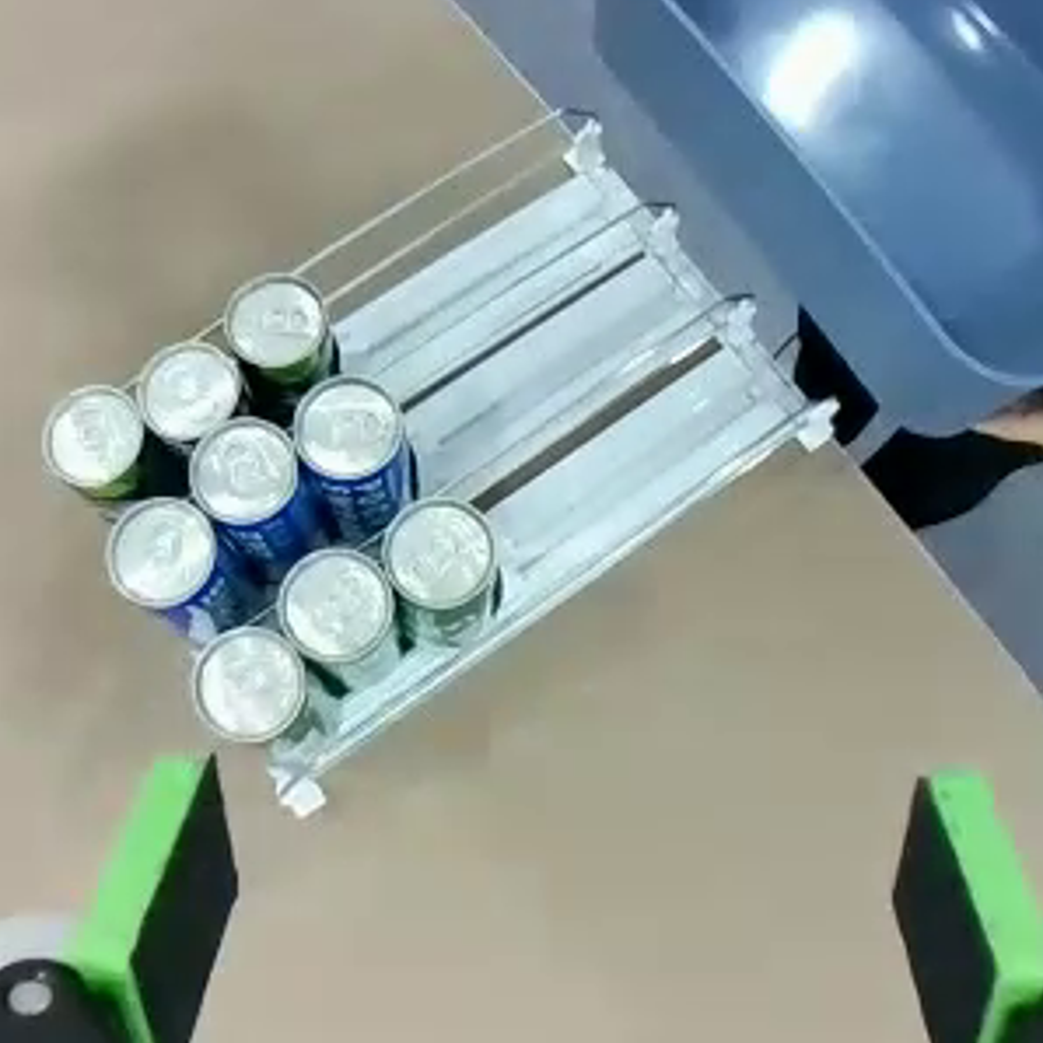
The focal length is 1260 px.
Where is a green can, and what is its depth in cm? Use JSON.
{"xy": [442, 551], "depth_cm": 56.8}
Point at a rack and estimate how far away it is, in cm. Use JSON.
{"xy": [582, 386], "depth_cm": 74.1}
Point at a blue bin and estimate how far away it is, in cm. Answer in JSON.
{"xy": [953, 124], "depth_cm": 56.7}
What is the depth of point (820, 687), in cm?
69.6
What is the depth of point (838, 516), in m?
0.728
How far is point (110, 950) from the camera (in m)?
0.104
